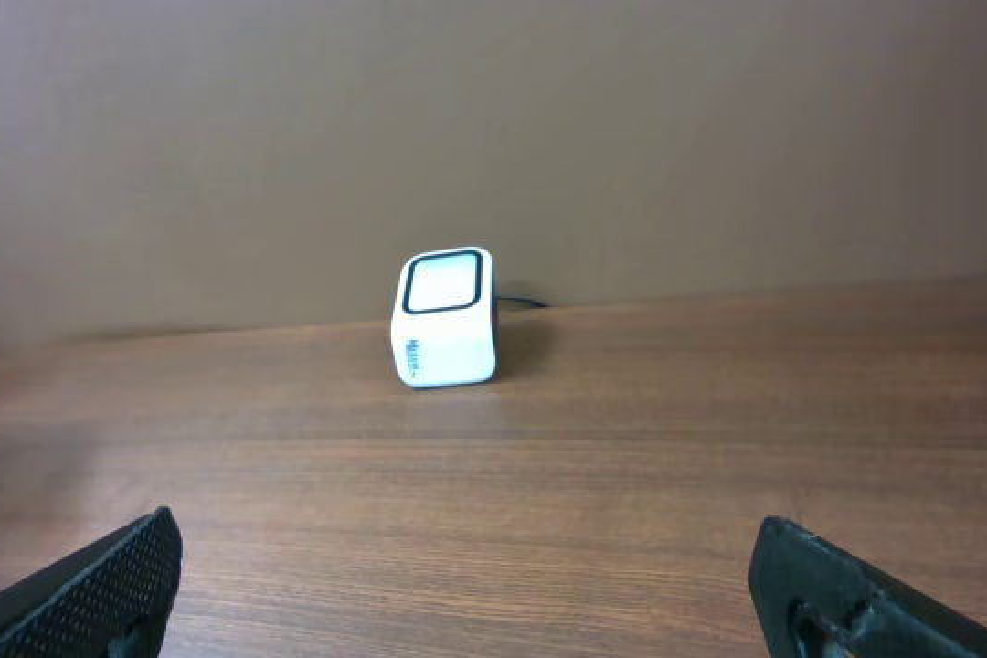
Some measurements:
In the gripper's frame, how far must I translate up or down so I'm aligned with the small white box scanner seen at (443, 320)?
Down: 5.3 inches.
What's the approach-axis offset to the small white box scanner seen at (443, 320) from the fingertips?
Approximately 15.4 inches.
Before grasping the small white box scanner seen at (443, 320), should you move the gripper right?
No.
